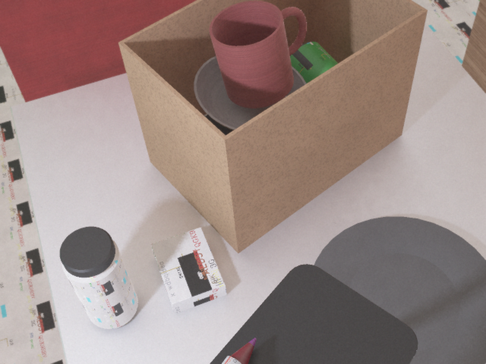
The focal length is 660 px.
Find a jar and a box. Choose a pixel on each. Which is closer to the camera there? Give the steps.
Jar: at (99, 277), depth ≈ 68.7 cm
Box: at (188, 270), depth ≈ 79.4 cm
Compare the depths: 68.7 < 79.4
Answer: jar
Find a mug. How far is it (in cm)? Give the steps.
Position in the image: (260, 61)
Edges: (213, 46), (290, 61)
Apparent span = sqrt((290 - 213)^2 + (61 - 46)^2) = 78 px
True span ≈ 9.4 cm
Distance from the camera = focal length * true span / apparent span = 660 * 9.4 / 78 = 79.5 cm
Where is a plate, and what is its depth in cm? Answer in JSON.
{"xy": [417, 283], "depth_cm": 79.1}
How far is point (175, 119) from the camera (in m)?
0.747
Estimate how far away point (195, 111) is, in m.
0.686
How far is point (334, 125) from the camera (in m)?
0.790
